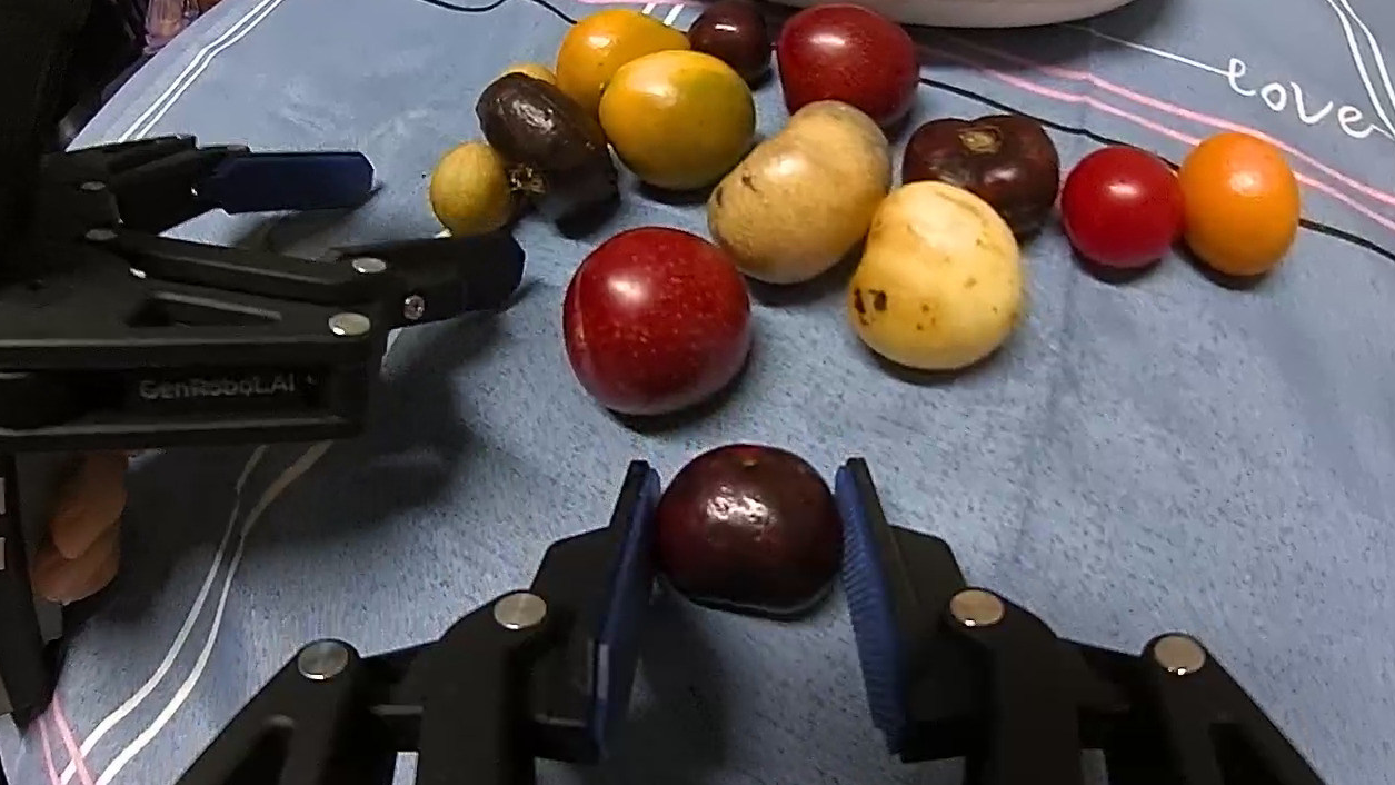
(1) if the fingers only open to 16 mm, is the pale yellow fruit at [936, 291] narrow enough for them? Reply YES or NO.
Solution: NO.
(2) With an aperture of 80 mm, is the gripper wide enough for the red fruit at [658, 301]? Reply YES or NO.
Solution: YES.
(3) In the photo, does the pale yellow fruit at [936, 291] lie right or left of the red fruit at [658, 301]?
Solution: Right.
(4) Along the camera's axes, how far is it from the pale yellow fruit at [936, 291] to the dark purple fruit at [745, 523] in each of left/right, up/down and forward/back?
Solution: Left by 36 mm / down by 37 mm / back by 23 mm.
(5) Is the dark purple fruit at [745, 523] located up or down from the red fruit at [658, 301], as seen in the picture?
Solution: Down.
